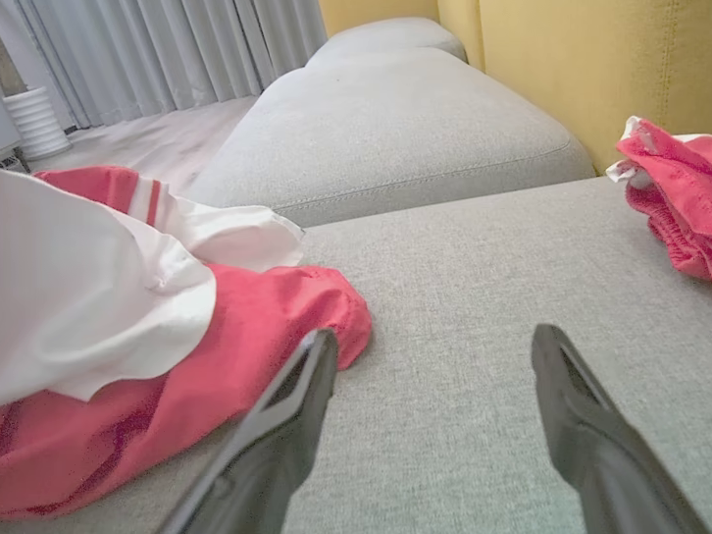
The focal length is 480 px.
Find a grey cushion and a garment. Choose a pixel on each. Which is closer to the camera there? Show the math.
Grey cushion: pixel (381, 133), depth ≈ 66.7 cm
Garment: pixel (31, 348), depth ≈ 17.5 cm
Comparison: 17.5 < 66.7
Closer: garment
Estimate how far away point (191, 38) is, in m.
3.227
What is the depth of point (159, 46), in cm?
323.6
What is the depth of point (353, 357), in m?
0.234
